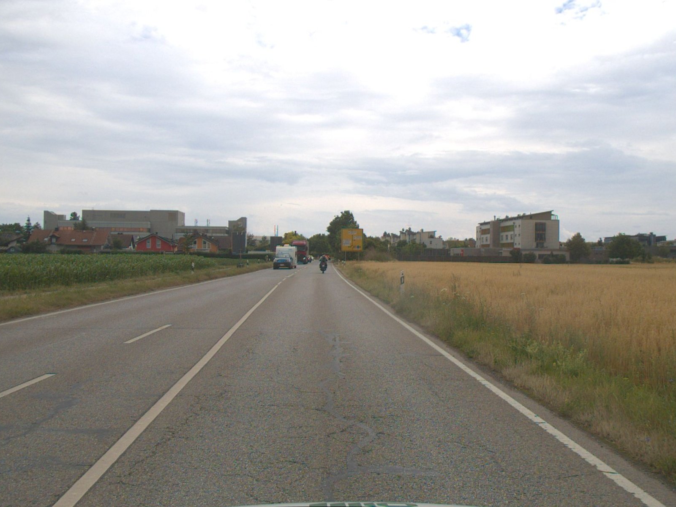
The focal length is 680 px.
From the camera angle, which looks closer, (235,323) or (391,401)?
(391,401)

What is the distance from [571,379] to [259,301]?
14873mm

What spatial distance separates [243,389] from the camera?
7857mm

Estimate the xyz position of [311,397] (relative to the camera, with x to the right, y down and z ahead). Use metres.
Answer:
(-0.29, 1.49, 7.40)

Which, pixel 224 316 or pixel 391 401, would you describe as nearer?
pixel 391 401

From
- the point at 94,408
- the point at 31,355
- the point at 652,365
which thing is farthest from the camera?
the point at 31,355

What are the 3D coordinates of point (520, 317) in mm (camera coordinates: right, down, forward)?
(3365, 1123, 12649)

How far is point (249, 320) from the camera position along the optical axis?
15.7 meters

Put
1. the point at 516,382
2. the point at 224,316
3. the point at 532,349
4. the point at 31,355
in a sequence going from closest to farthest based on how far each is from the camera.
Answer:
the point at 516,382, the point at 532,349, the point at 31,355, the point at 224,316

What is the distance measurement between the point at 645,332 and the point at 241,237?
57.4 metres

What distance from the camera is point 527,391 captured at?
26.5 feet

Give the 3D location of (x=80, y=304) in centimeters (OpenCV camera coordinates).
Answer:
(-762, 145, 2002)

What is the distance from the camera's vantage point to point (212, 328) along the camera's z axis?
14018 millimetres

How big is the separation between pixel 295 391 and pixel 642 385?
3.66m

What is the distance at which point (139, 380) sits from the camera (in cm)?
829

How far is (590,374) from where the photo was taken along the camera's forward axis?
8.01 m

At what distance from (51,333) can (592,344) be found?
974 cm

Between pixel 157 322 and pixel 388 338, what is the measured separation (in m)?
5.41

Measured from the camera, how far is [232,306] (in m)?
19.9

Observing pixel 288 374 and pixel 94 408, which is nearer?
pixel 94 408

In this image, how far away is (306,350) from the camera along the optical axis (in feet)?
36.6

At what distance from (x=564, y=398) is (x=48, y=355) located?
7.59 m

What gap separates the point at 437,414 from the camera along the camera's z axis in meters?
6.76
